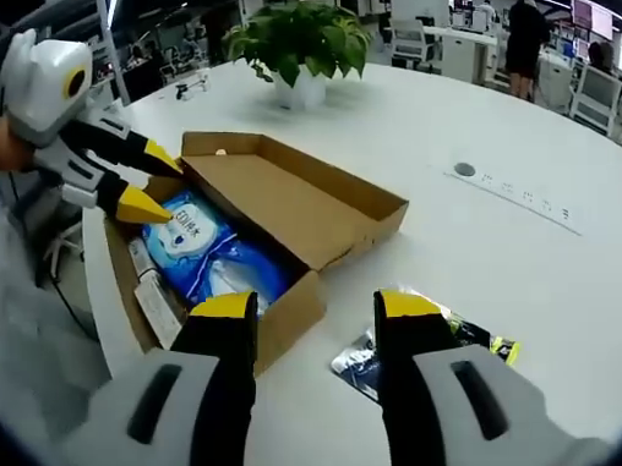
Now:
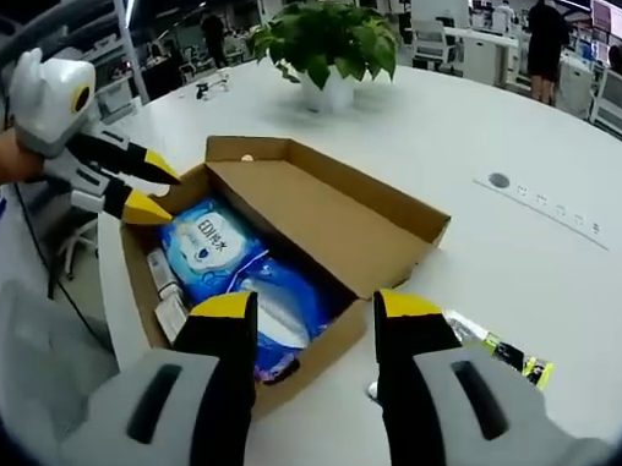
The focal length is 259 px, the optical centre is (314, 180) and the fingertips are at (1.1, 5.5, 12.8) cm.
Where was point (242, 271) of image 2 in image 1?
[213, 253]
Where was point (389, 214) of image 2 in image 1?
[350, 200]
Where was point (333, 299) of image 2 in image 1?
[291, 273]
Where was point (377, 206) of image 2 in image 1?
[339, 193]
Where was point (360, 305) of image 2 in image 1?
[313, 276]
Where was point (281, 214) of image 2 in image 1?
[251, 203]
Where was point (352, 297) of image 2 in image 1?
[306, 270]
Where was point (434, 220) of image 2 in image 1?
[391, 204]
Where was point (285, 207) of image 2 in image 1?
[253, 194]
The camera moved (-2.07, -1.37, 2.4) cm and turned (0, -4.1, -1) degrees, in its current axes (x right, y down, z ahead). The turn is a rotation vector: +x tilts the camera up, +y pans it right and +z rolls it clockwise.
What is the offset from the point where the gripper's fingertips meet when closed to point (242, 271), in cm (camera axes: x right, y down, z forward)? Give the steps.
In image 1: (213, 253)
Lens distortion: small
Corrected for the turn = (213, 253) rotated by (0, 4.1, 1) degrees = (233, 250)
Shift in y = 250 - 271 = -21 px
Pixels from centre = 250 - 180 = 70 px
Depth = (focal length * move down - pixels from centre * move ahead) / shift = (259 * (-1.37) - 70 * 2.4) / (-21) = (-354.83 - 168) / (-21) = -522.83 / (-21) = 24.9 cm
Right of the camera ≈ -7.4 cm
Down from the camera ≈ 9.5 cm
From the fingertips = (right, down, depth) - fingertips = (-7.4, 9.5, 24.9) - (1.1, 5.5, 12.8) = (-8.5, 4.0, 12.1) cm
Would closing now pinch that exact spot? no
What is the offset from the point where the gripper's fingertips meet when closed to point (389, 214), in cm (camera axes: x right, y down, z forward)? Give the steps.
In image 1: (350, 200)
Lens distortion: too large to triangulate
Estimated depth ≈ 31.3 cm
Right of the camera ≈ 9.5 cm
Down from the camera ≈ 4.3 cm
From the fingertips = (right, down, depth) - fingertips = (9.5, 4.3, 31.3) - (1.1, 5.5, 12.8) = (8.4, -1.2, 18.5) cm
Would closing now pinch that exact spot? no
